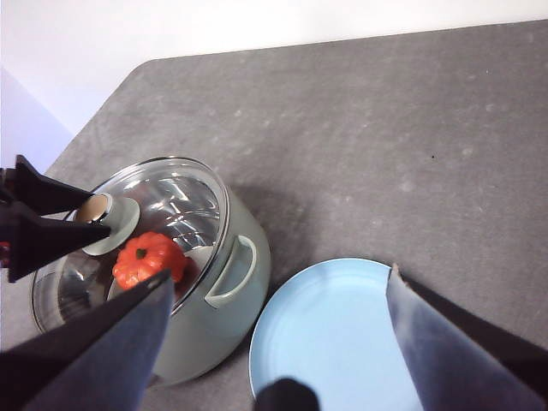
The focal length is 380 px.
- If this image were projected onto a see-through screen, is the orange pumpkin on the right or left for viewers behind the screen?
- Right.
- Taking the gripper as zero, is the orange pumpkin's sideways error toward the camera's left or right?
- Left.
